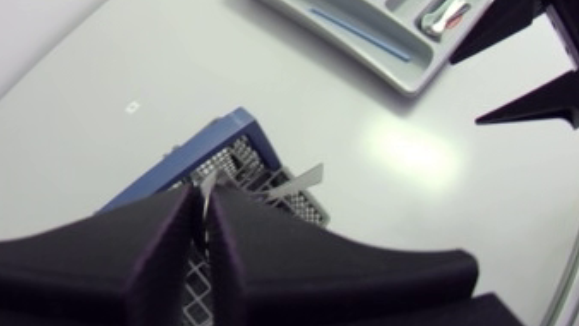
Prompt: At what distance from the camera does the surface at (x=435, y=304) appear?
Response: ~48 mm

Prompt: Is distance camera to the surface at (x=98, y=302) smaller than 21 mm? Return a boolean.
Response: False

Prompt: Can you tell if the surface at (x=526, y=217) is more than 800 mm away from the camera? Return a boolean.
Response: False

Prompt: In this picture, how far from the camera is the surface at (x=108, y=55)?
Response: ~587 mm

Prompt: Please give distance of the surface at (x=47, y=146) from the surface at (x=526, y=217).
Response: ~675 mm

